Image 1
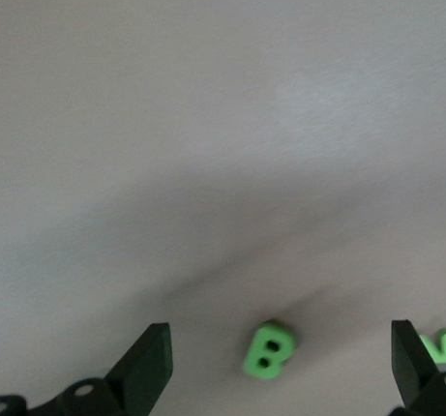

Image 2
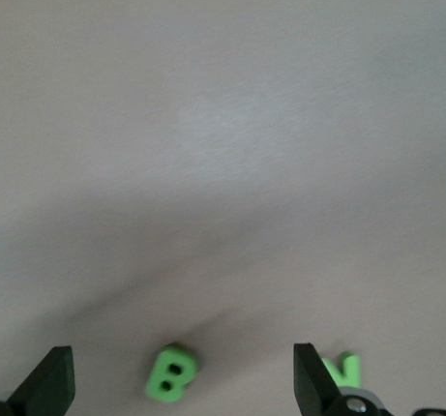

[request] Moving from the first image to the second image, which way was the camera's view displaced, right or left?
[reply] Right
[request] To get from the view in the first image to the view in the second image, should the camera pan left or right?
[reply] Right
